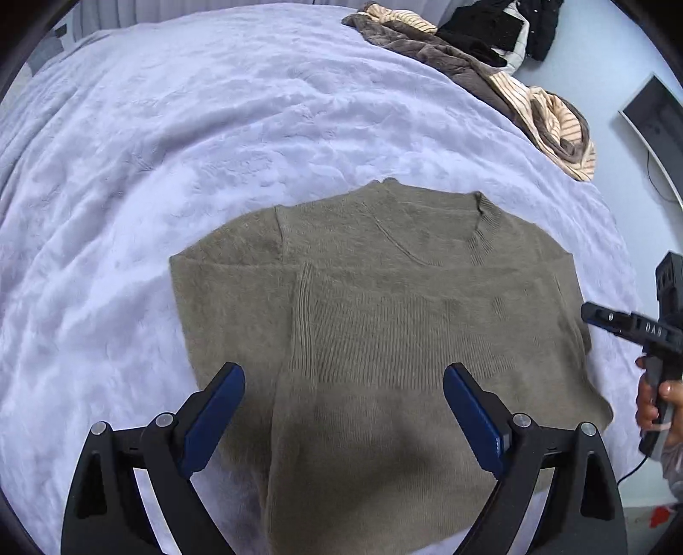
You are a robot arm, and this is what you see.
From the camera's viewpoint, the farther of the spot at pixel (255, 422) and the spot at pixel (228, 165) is the spot at pixel (228, 165).
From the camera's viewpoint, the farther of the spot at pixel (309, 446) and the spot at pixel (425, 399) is the spot at pixel (425, 399).
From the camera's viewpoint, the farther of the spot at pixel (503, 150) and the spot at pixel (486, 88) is the spot at pixel (486, 88).
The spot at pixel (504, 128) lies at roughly 14.4 inches from the camera.
